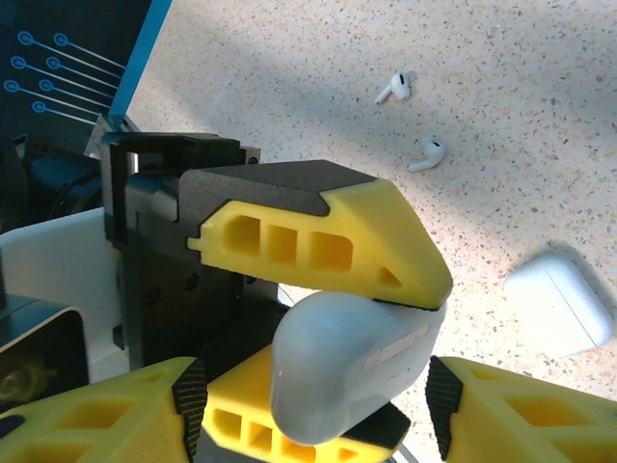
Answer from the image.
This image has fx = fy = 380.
Could you tell me how far apart pixel (602,44) and the charging case at (559,306) really are, in metres? Format: JSON

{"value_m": 0.170}

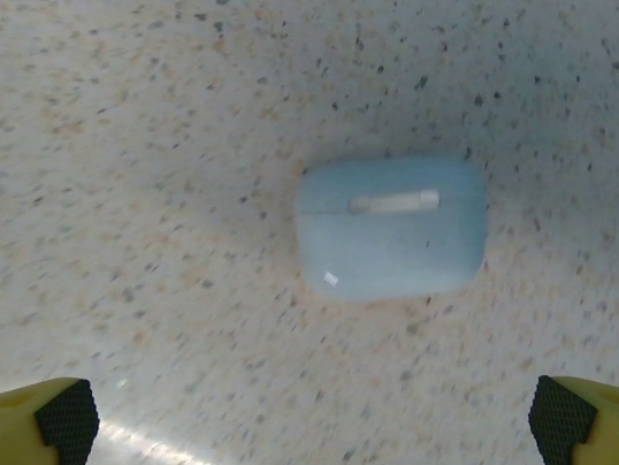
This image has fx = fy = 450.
Could you tell me how far apart pixel (102,50) and the pale blue case at (390,228) really are, in metres? Format: JSON

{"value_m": 0.112}

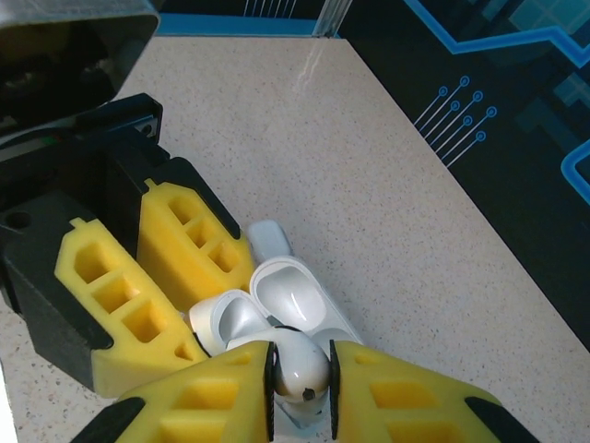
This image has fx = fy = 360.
Could you tell me how far apart the dark housing at (64,42) and pixel (172,342) really are, in metres? Format: JSON

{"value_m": 0.082}

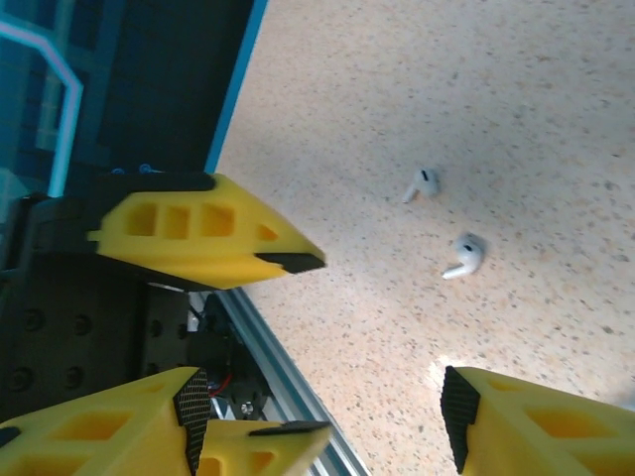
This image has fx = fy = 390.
Could you tell me how far apart the aluminium rail at (288,382) and pixel (586,269) really are, in metres? Format: JSON

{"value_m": 0.294}

